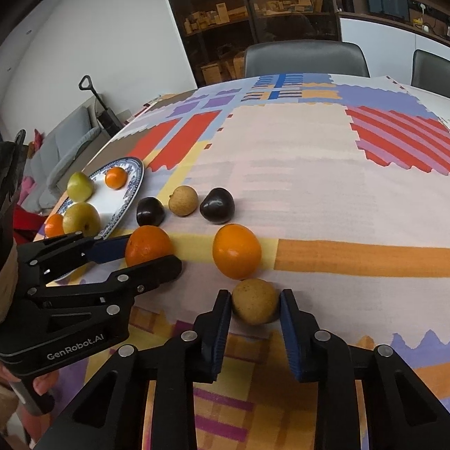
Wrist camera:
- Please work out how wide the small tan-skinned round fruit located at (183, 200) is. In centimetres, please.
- Around 2.7 cm.
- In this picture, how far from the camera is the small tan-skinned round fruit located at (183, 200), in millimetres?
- Around 173 mm.
